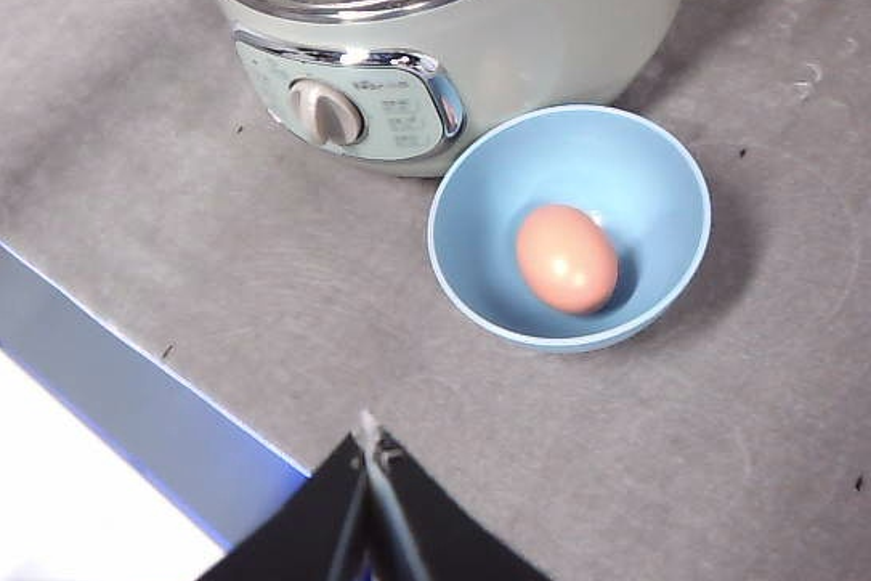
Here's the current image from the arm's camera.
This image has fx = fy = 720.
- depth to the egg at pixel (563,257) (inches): 13
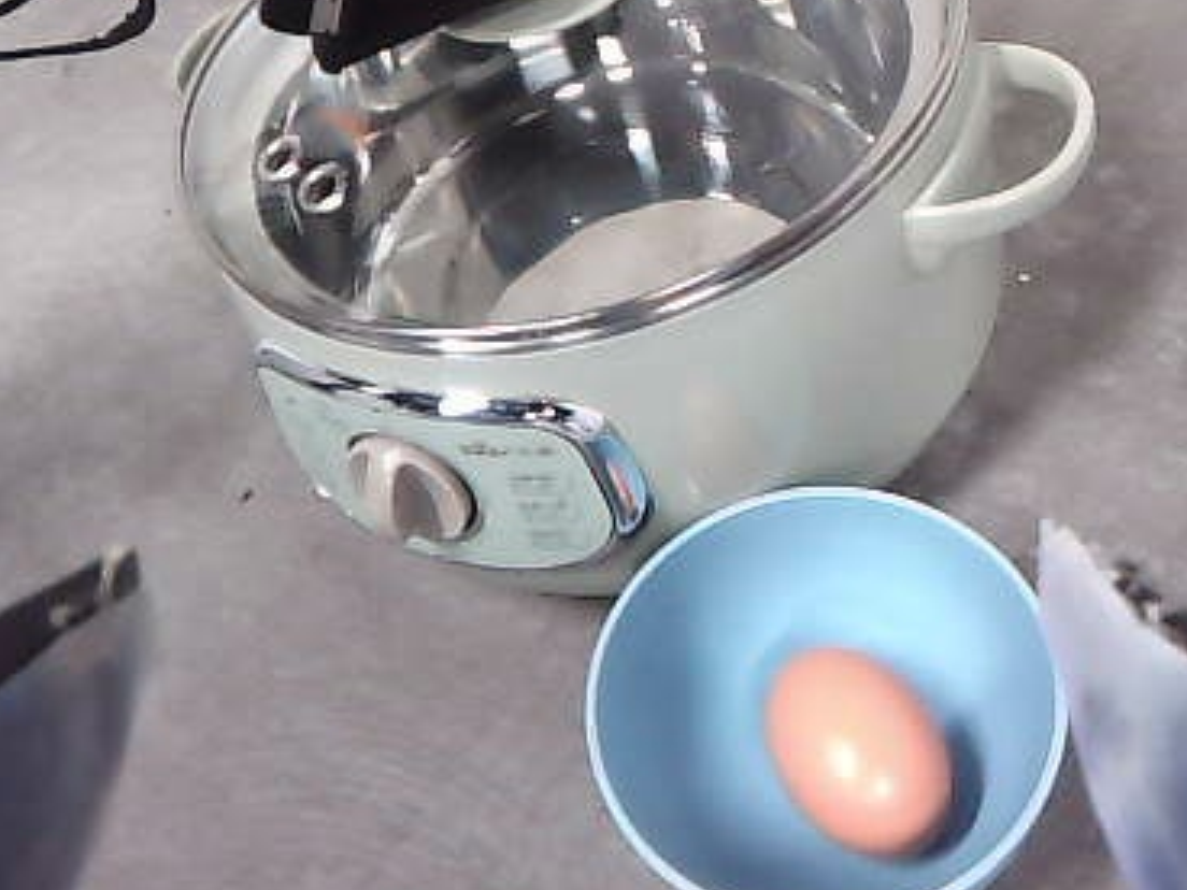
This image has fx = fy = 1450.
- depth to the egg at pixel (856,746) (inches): 14
